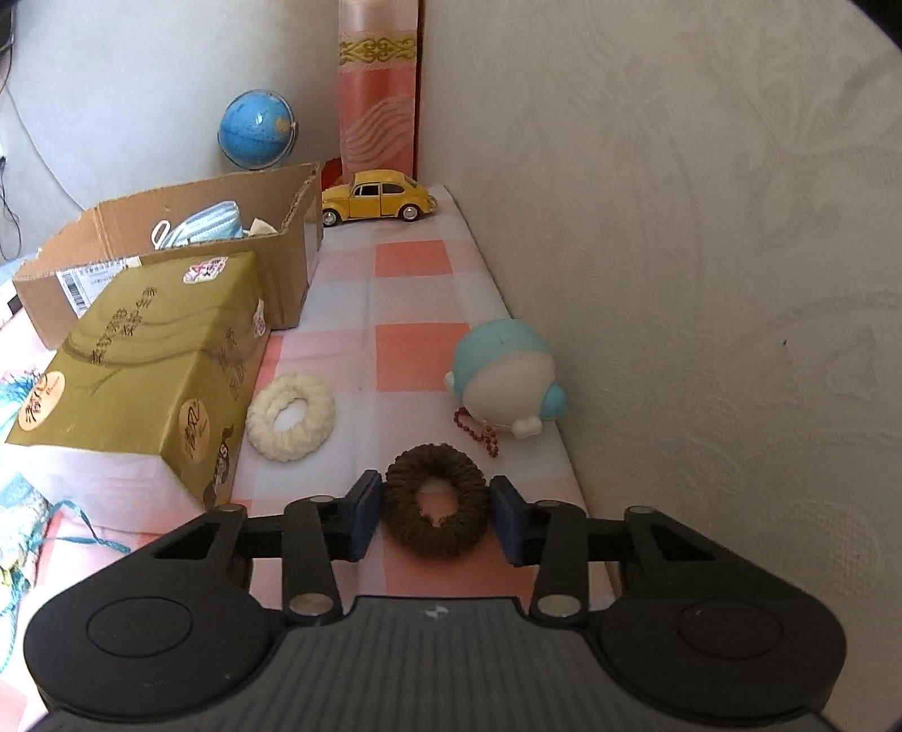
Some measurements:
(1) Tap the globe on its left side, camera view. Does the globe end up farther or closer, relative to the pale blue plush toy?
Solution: closer
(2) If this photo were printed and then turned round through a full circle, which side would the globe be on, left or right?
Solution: left
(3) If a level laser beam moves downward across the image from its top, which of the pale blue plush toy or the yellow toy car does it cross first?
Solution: the yellow toy car
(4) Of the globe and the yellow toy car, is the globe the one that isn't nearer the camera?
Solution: yes
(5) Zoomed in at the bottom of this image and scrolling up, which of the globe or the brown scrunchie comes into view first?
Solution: the brown scrunchie
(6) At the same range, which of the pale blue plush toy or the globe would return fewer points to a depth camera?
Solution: the pale blue plush toy
